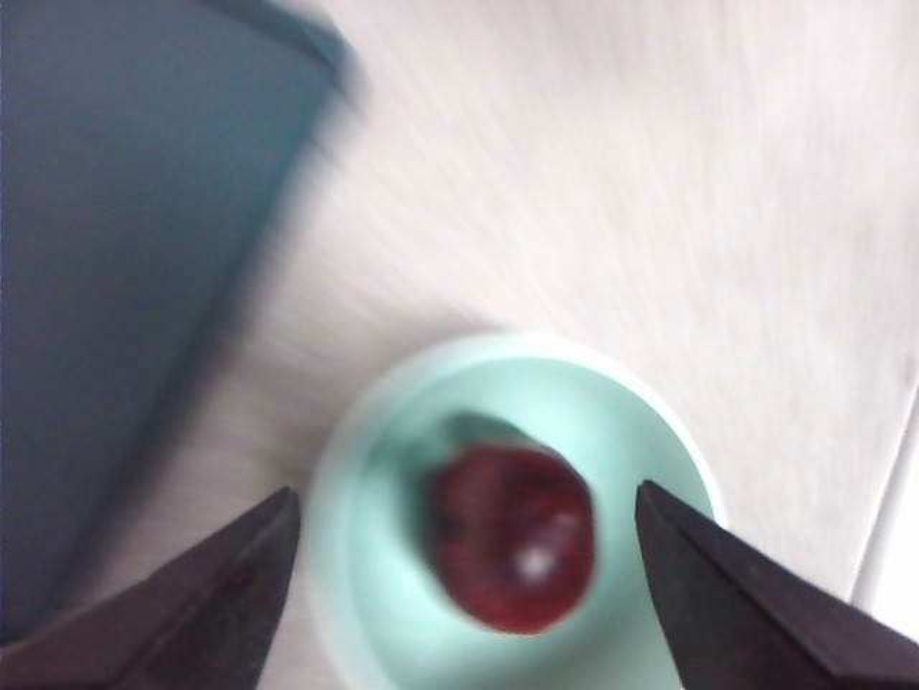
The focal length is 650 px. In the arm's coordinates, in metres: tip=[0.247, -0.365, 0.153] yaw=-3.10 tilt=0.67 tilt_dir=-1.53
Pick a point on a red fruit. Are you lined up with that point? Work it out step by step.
Red fruit: at (511, 532)
Where the gripper would land if it went straight down: (474, 521)
Error right in the picture ≈ 0.011 m
Error up in the picture ≈ -0.003 m
Picture right, in the arm's axes = (cos(yaw), sin(yaw)) = (cos(-3.10), sin(-3.10)) = (-0.999, -0.042)
Picture up, in the arm's axes = (-sin(yaw), cos(yaw)) = (0.042, -0.999)
Move = error right × picture right + error up × picture up = 0.011 × (-0.999, -0.042) + (-0.003) × (0.042, -0.999) = (-0.011, 0.003) m
Target = tip + move = (0.247, -0.365) + (-0.011, 0.003) = (0.236, -0.362) m
Distance to move = √((-0.011)² + 0.003²) = 0.011 m
Lined up (within 0.02 m)? 0.011 < 0.02, so yes
